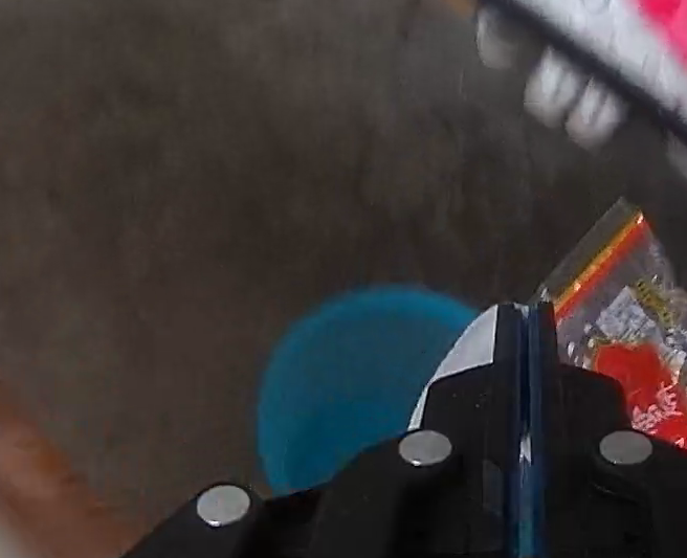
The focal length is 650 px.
Input: Give me the depth of pixel (669,77).
1. 39.3 centimeters 2. 21.5 centimeters 3. 71.7 centimeters 4. 11.8 centimeters
Output: 3
Input: Work out how far pixel (130,45) is from the camera's viewpoint.
1. 94.8 centimeters 2. 17.9 centimeters 3. 31.2 centimeters 4. 54.4 centimeters
Output: 1
Input: need distance pixel (130,45) to pixel (544,518)
1. 147.7 centimeters 2. 102.4 centimeters
Output: 2
Input: how far apart pixel (279,331) and pixel (669,77)
1. 58.9 centimeters 2. 18.2 centimeters 3. 106.0 centimeters 4. 32.7 centimeters
Output: 1
Input: Let me know the depth of pixel (341,107).
1. 57.1 centimeters 2. 169.7 centimeters 3. 98.4 centimeters
Output: 3
